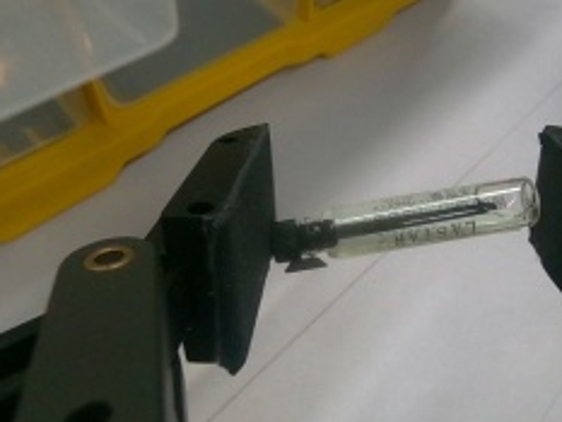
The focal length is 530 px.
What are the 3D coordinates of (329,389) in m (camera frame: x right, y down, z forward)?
(0.019, 0.068, 0.199)

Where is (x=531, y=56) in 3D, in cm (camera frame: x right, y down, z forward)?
(16.4, -10.2, 32.0)

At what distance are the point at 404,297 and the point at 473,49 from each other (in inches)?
7.43

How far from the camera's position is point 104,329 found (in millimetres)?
66

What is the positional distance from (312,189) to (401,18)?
0.519ft

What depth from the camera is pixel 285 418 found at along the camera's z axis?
194 mm

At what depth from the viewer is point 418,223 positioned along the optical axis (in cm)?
8.9

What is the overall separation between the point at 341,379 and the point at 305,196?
0.09 meters

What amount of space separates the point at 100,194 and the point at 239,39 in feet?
0.33

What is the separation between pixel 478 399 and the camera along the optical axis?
0.20m

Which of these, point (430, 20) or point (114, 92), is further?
point (430, 20)

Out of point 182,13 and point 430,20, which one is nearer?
point 182,13

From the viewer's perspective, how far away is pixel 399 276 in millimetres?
227

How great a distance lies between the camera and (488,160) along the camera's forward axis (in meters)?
0.27

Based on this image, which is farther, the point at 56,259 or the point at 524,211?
the point at 56,259

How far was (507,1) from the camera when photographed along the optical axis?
14.04 inches

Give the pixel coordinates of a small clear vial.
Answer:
(428, 220)

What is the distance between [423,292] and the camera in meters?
0.22
